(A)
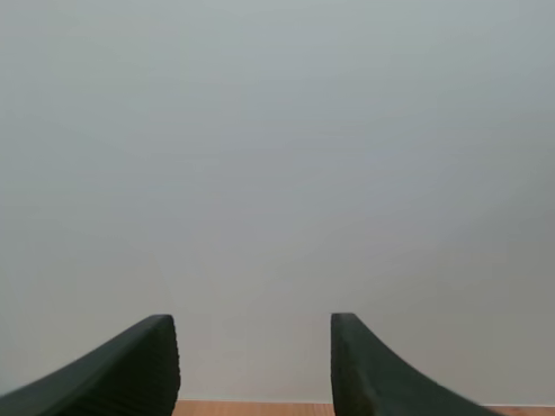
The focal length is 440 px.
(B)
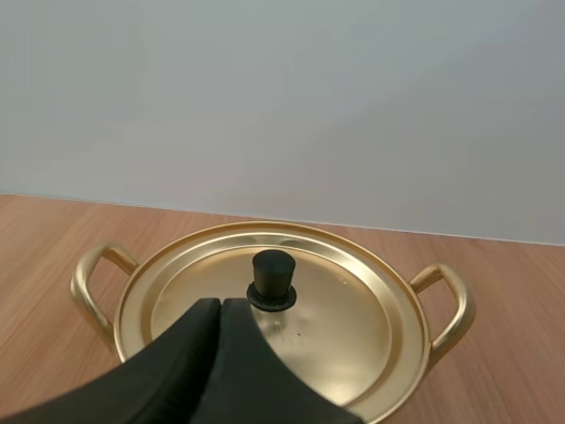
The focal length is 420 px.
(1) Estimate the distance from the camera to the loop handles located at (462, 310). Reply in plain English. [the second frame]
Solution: Relative to the camera, the loop handles located at (462, 310) sit at a depth of 21.0 cm.
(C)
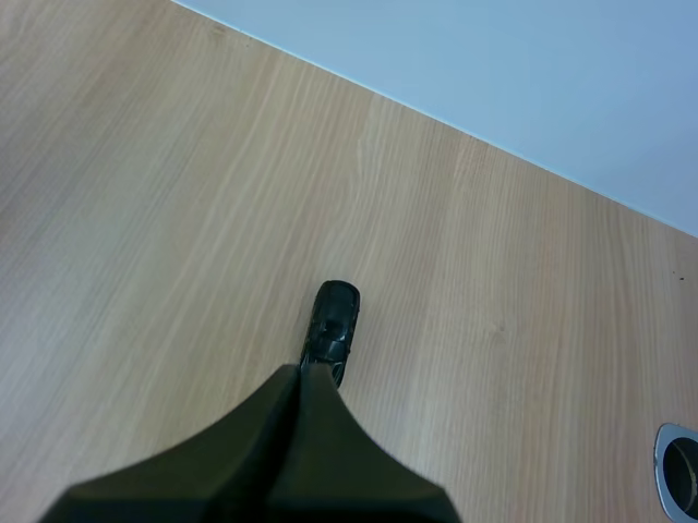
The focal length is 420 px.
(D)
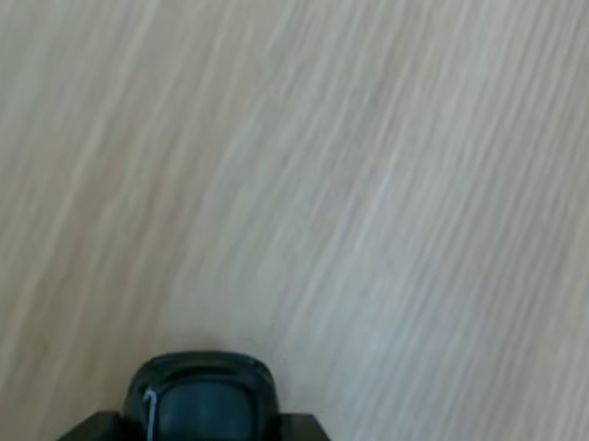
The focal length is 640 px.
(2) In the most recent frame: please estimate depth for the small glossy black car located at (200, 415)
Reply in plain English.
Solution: The small glossy black car located at (200, 415) lies at roughly 10.3 cm from the camera.
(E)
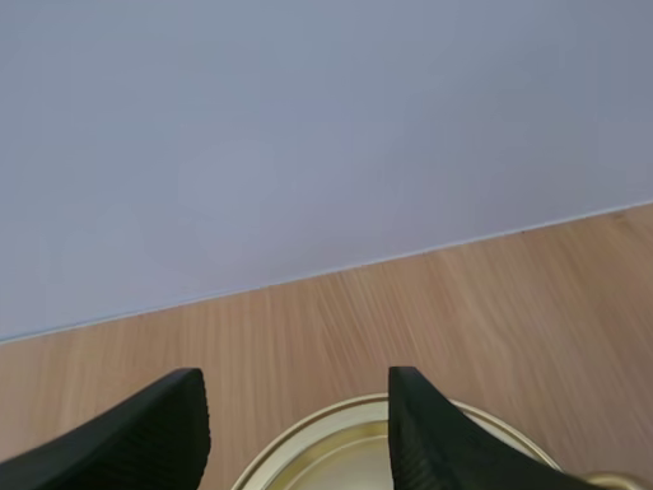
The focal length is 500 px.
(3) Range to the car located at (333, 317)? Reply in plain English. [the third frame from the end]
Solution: The car located at (333, 317) sits 25.5 cm from the camera.
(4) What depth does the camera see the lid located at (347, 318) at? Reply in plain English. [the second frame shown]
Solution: The estimated depth of the lid located at (347, 318) from the camera is 22.8 cm.
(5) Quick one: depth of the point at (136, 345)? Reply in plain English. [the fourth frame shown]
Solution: The camera is separated from the point at (136, 345) by 12.1 cm.
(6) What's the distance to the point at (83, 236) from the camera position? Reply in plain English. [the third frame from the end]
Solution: The point at (83, 236) has a depth from the camera of 25.0 cm.
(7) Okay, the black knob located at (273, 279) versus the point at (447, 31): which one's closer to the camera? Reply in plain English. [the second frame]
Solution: Depth-wise, of the black knob located at (273, 279) and the point at (447, 31), the nearer is the black knob located at (273, 279).
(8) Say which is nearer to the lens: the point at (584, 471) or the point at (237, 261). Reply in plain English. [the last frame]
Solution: In the depth comparison of the point at (584, 471) and the point at (237, 261), the closer one is the point at (584, 471).
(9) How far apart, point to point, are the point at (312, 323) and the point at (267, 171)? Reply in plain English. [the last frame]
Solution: Measured in 3D, the distance from the point at (312, 323) to the point at (267, 171) is 12.0 cm.
